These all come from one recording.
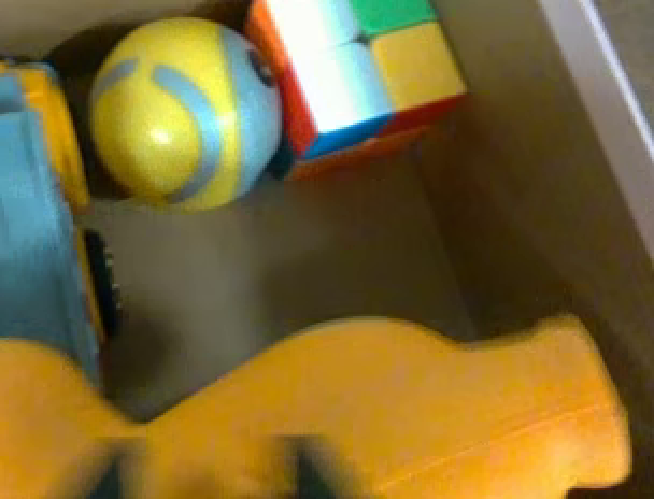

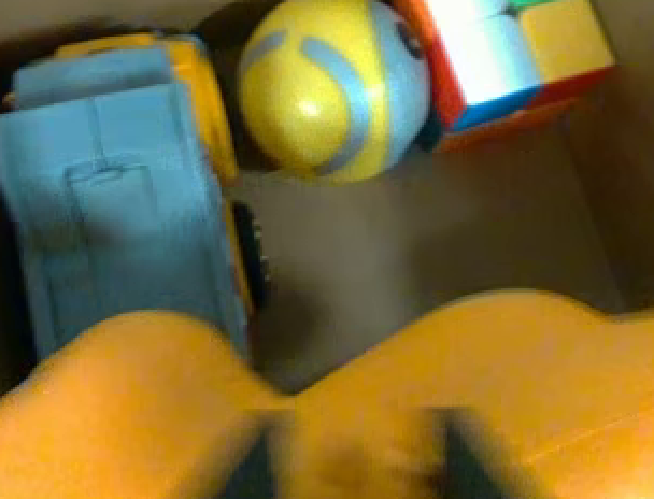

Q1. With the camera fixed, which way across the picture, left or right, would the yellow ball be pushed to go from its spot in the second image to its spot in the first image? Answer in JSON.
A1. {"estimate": "left"}

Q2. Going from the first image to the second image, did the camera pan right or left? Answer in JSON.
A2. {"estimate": "left"}

